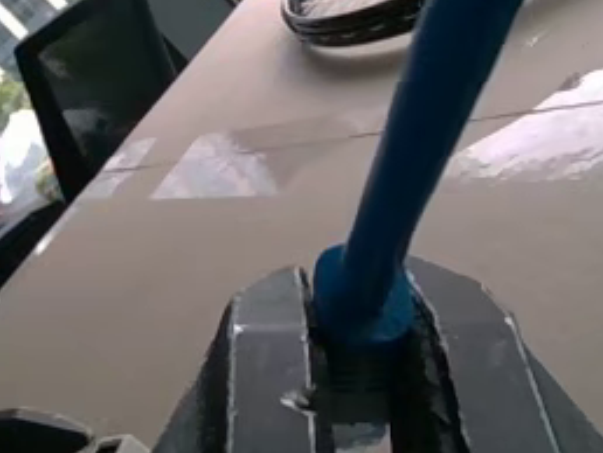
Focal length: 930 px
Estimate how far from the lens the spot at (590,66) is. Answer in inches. Roughly 13.8 in from the viewpoint.
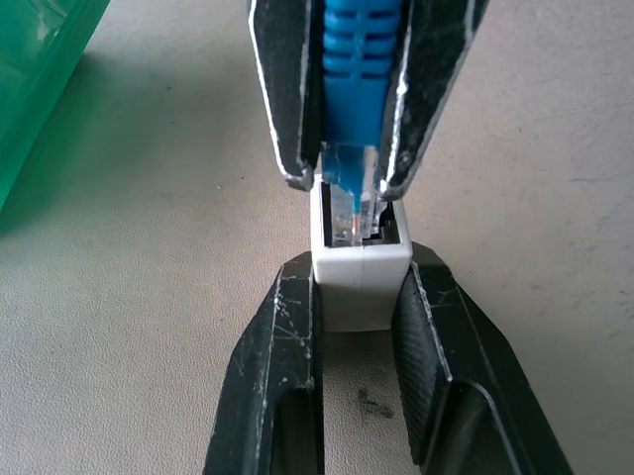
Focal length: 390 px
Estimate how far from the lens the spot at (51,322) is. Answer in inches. Roughly 3.9 in from the viewpoint.
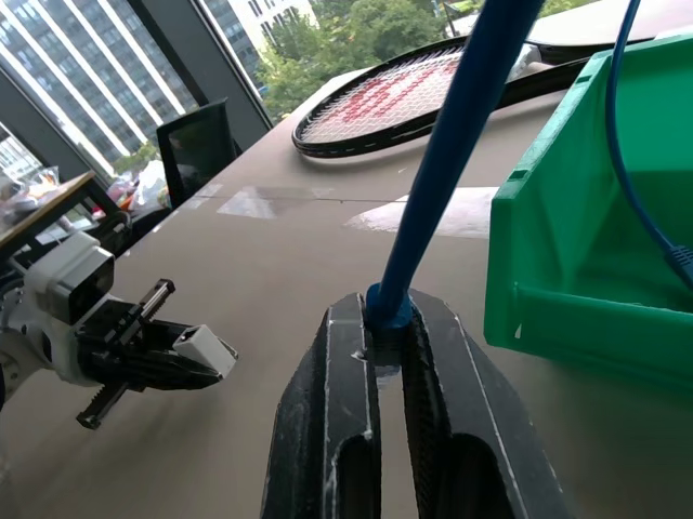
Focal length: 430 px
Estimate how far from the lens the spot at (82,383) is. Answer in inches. Roughly 11.7 in from the viewpoint.
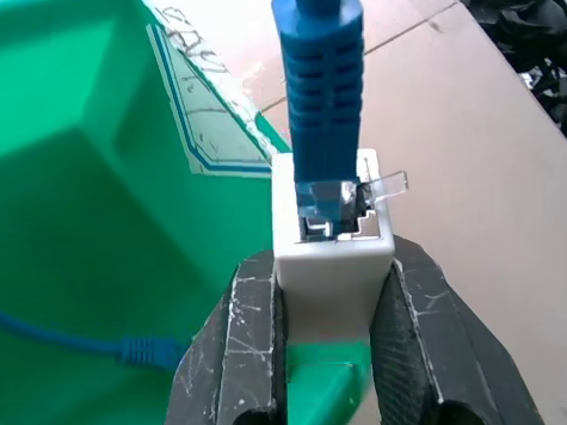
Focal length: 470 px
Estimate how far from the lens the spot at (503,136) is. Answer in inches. Roughly 16.7 in from the viewpoint.
